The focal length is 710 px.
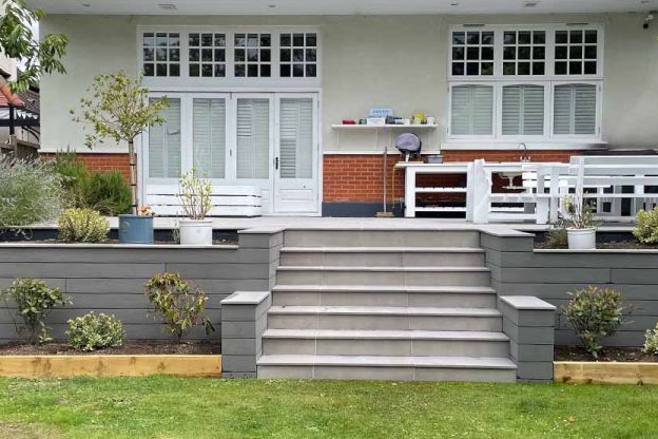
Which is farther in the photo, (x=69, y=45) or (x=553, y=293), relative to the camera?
(x=69, y=45)

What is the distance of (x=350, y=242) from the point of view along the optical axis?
7.81 meters

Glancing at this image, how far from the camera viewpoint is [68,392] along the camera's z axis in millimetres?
5677

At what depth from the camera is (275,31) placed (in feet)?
41.2

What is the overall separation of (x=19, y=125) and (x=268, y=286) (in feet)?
56.1

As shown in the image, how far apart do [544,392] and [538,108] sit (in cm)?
756

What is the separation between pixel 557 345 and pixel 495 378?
1006mm

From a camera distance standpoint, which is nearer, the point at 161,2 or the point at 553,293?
the point at 553,293

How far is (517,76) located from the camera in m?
12.2

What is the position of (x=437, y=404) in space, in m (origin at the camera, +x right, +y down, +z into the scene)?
(0.82, 1.40, 5.29)

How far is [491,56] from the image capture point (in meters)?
12.2

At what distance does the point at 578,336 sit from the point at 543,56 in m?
6.96

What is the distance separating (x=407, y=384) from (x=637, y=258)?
265cm

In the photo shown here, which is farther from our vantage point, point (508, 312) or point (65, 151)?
point (65, 151)

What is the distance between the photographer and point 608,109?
12.0 m

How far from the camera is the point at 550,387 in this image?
226 inches

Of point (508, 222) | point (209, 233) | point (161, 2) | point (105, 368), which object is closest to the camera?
point (105, 368)

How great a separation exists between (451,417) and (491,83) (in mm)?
8376

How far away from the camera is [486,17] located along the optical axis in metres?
12.1

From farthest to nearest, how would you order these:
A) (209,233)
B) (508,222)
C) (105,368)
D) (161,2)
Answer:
(161,2) > (508,222) > (209,233) > (105,368)

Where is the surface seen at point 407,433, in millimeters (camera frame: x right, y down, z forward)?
(519, 1410, 4635)

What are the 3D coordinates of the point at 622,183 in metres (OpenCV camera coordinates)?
(3.51, -0.44, 8.30)

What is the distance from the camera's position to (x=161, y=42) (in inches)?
503
